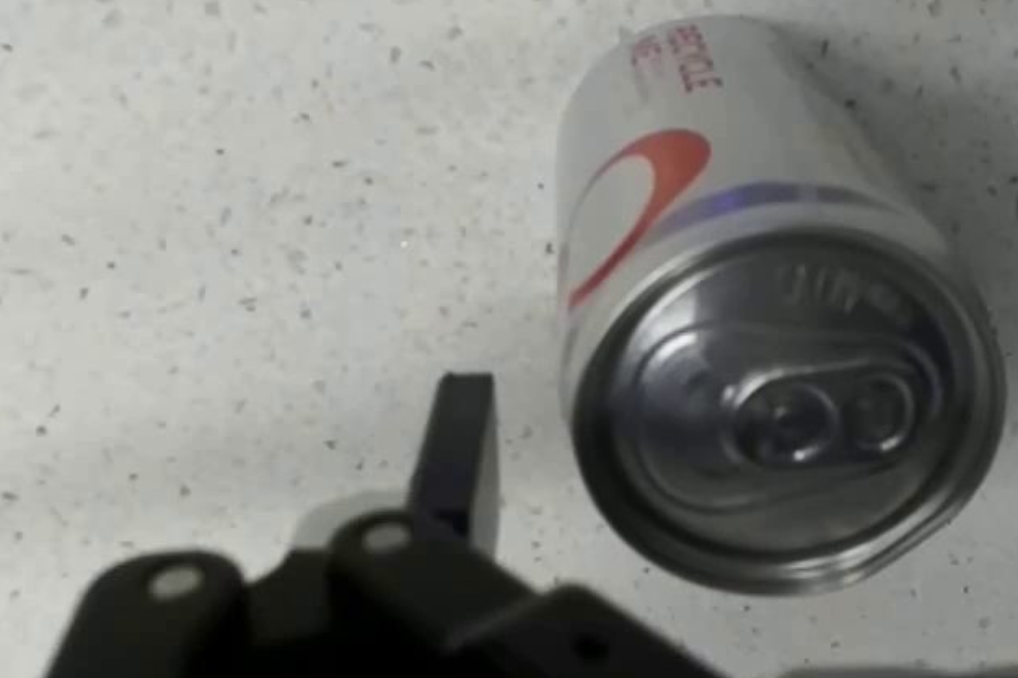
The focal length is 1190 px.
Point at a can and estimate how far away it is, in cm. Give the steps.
Location: (782, 361)
Opposite edges: (570, 433), (913, 193)
Size in pixels = √((913 − 570)² + (433 − 193)²) = 419 px
Actual size ≈ 5.4 cm
Distance from the camera = focal length × actual size / size in pixels = 1190 × 5.4 / 419 = 15.3 cm
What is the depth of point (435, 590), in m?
0.10
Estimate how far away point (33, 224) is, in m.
0.24
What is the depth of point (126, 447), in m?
0.27
